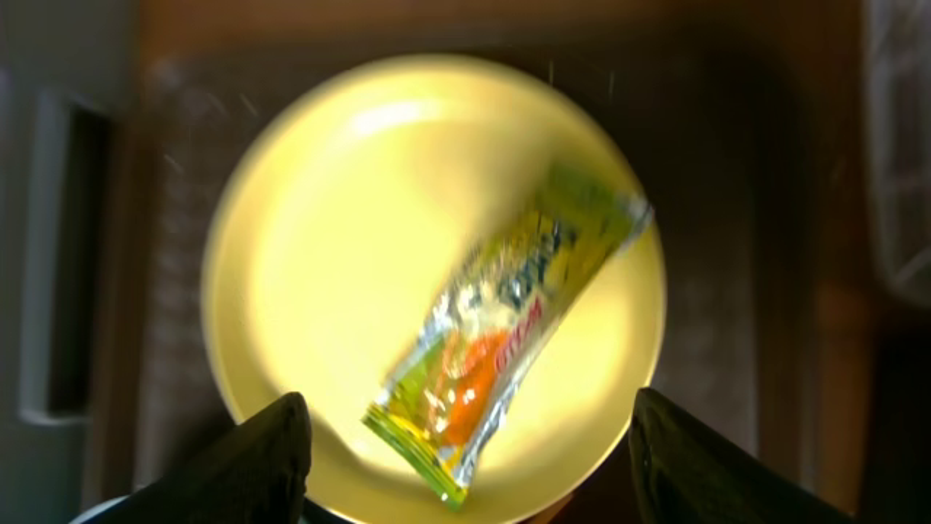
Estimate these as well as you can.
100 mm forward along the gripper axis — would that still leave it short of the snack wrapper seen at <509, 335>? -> No
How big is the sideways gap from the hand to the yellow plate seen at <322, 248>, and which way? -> Left 62 mm
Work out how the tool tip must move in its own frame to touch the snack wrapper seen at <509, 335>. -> Right 18 mm, down 31 mm, forward 82 mm
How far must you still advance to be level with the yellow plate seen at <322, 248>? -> 120 mm
